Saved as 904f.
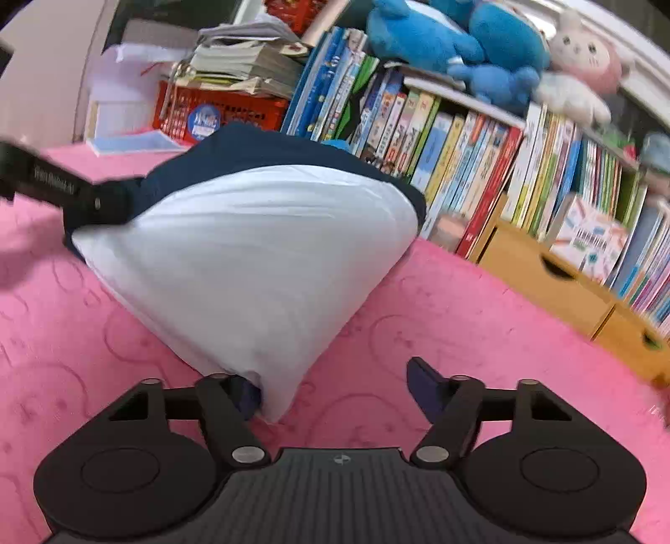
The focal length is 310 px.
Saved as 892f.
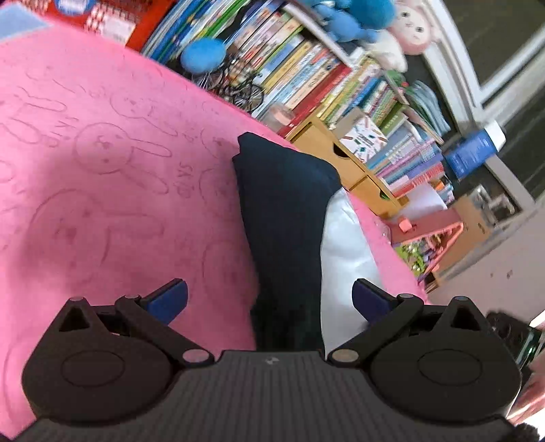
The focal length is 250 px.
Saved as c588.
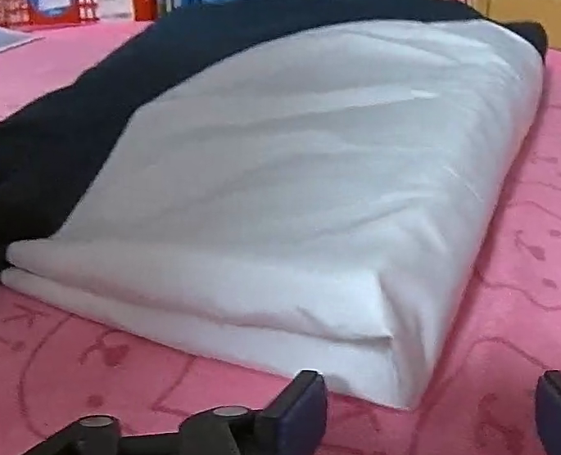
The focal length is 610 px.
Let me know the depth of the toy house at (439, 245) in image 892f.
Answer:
645 millimetres
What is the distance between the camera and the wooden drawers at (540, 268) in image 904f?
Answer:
387 millimetres
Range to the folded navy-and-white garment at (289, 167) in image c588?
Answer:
225 millimetres
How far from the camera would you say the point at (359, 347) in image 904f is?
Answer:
216 millimetres
